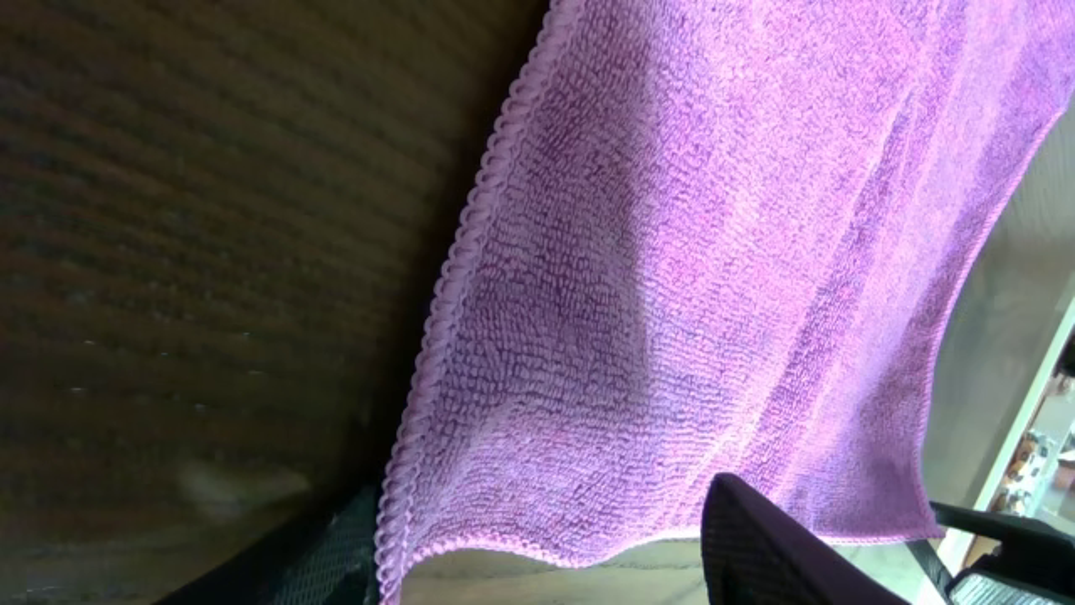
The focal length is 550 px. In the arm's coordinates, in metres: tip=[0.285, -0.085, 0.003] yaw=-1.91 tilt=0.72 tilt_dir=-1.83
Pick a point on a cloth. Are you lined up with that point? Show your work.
Cloth: at (756, 160)
Going straight down, the gripper lands at: (499, 464)
Offset right in the picture ≈ 0.079 m
Offset up in the picture ≈ 0.049 m
Picture right, in the arm's axes = (cos(yaw), sin(yaw)) = (cos(-1.91), sin(-1.91)) = (-0.333, -0.943)
Picture up, in the arm's axes = (-sin(yaw), cos(yaw)) = (0.943, -0.333)
Move = offset right × picture right + offset up × picture up = 0.079 × (-0.333, -0.943) + 0.049 × (0.943, -0.333) = (0.020, -0.091) m
New position = tip + move = (0.285, -0.085) + (0.020, -0.091) = (0.305, -0.176) m
Length of the move = √(0.020² + (-0.091)²) = 0.093 m
Lined up (within 0.02 m)? 0.093 ≥ 0.02, so no
